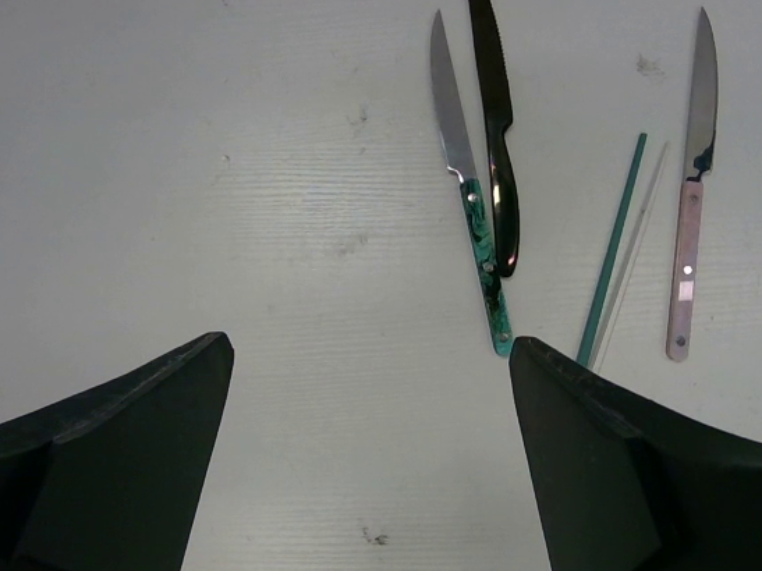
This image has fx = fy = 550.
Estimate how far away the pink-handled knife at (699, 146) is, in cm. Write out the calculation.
Actual span ~ 22.2 cm
Edge pixels: (678, 360), (711, 27)
Span in the image = sqrt((711 - 678)**2 + (360 - 27)**2) = 335 px
Distance from the camera = focal length * actual span / span in the image = 550 * 22.2 / 335 = 36.4 cm
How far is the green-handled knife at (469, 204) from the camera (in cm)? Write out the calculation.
Actual span ~ 21.6 cm
Edge pixels: (432, 37), (504, 355)
Span in the image = sqrt((504 - 432)**2 + (355 - 37)**2) = 326 px
Distance from the camera = focal length * actual span / span in the image = 550 * 21.6 / 326 = 36.4 cm
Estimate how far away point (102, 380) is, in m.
0.35
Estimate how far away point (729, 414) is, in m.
0.34
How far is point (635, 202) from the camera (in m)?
0.35
